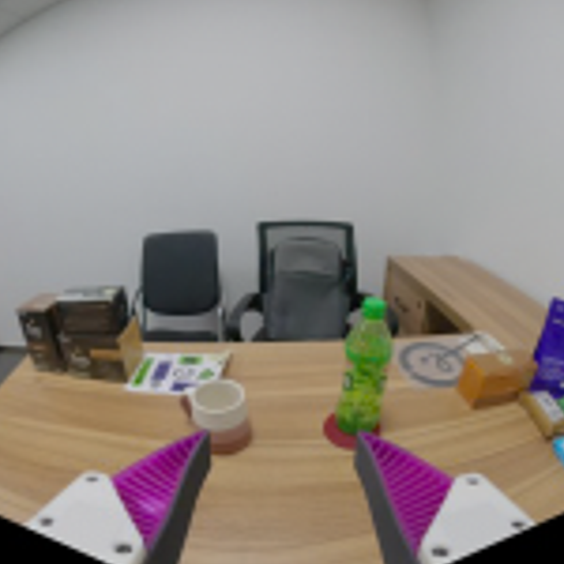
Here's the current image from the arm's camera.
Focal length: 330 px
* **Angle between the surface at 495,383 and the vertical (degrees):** 0
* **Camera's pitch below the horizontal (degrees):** 19
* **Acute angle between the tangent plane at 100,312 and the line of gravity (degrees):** 1
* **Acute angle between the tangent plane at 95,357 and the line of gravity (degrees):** 1
